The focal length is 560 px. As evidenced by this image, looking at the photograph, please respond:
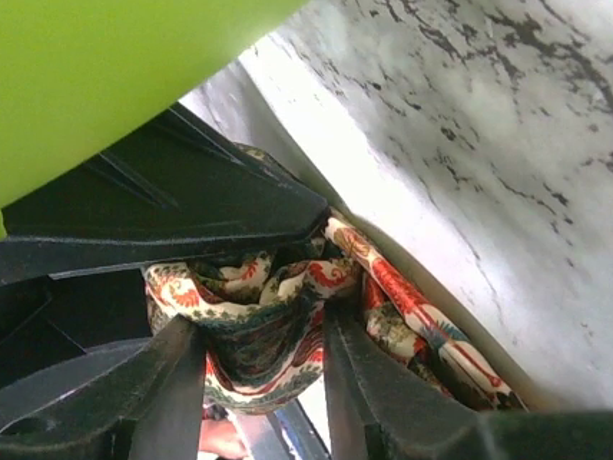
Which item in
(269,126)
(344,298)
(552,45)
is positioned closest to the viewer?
(552,45)

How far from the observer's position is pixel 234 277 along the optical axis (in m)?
0.134

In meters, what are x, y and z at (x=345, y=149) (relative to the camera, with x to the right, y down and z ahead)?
(0.009, -0.018, 0.124)

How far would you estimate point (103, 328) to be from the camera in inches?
6.65

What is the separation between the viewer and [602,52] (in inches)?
2.36

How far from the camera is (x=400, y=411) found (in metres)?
0.077

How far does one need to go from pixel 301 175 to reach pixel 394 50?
0.220 ft

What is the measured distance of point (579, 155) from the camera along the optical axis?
2.68 inches

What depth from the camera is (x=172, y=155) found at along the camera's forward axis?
5.58 inches

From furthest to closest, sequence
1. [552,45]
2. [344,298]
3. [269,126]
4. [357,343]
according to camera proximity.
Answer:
[269,126], [344,298], [357,343], [552,45]

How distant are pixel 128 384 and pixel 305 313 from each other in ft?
0.177

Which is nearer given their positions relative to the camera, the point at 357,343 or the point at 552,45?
the point at 552,45

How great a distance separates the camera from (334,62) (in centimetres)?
11.3

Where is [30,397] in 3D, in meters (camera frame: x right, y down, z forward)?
(-0.084, 0.051, 0.167)

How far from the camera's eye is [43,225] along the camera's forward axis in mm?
127

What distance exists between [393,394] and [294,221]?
0.056 meters

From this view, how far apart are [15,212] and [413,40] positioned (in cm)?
9.8

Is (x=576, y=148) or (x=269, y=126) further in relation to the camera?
(x=269, y=126)

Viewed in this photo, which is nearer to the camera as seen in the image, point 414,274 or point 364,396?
point 364,396

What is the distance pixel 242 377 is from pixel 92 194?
58mm

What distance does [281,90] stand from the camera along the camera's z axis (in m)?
0.144

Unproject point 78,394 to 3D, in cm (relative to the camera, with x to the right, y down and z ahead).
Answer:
(-3.6, 2.6, 8.7)

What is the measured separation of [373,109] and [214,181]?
4.8 centimetres
